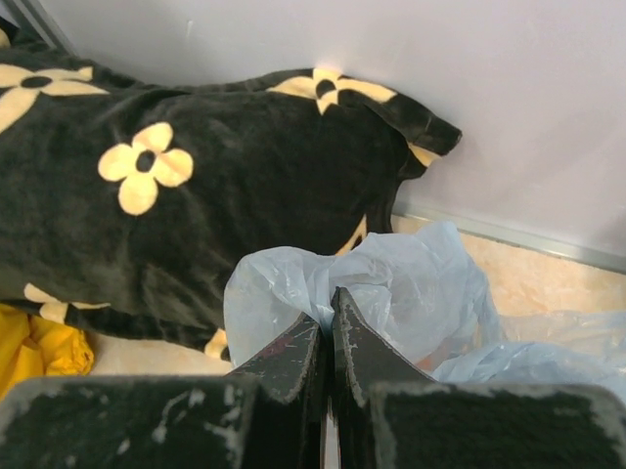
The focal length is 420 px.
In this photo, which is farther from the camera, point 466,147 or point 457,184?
point 457,184

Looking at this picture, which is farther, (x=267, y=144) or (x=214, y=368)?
(x=214, y=368)

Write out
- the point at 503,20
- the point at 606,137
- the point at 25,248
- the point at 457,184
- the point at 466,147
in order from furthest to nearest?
the point at 457,184
the point at 466,147
the point at 25,248
the point at 606,137
the point at 503,20

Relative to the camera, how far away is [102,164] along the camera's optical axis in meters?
0.468

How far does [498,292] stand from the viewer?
1.877 ft

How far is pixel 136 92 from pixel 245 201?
20.8cm

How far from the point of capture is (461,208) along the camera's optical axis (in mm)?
639

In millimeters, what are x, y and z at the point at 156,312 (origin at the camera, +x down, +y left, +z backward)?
(101, 202, -563)

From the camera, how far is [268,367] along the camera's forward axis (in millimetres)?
80

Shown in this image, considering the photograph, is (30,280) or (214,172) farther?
(30,280)

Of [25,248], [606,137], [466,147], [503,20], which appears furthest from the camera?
[466,147]

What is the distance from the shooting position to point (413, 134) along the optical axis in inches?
20.18

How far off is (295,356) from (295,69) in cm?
52.2

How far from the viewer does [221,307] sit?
51.6cm

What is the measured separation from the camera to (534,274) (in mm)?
579

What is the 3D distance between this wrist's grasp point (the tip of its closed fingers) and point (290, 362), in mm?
67

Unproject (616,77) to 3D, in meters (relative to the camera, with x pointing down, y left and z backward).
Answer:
(-0.153, -0.296, -0.389)

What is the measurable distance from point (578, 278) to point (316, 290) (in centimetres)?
57.0

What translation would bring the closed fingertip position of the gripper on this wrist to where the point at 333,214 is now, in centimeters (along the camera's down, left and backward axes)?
(-4.4, -1.6, -31.9)

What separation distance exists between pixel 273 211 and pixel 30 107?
0.309m

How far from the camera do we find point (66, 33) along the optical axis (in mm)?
666

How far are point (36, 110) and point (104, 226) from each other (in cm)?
16.3

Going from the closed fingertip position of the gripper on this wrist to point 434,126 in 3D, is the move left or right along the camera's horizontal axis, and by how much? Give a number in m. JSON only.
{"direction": "right", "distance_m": 0.140}

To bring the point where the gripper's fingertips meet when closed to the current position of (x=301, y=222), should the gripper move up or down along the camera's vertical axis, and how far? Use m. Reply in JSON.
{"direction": "up", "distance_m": 0.035}

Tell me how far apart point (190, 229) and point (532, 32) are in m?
0.396

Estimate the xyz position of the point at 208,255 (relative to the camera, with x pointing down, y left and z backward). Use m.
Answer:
(0.023, 0.113, -0.471)

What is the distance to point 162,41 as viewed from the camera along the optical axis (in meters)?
0.603
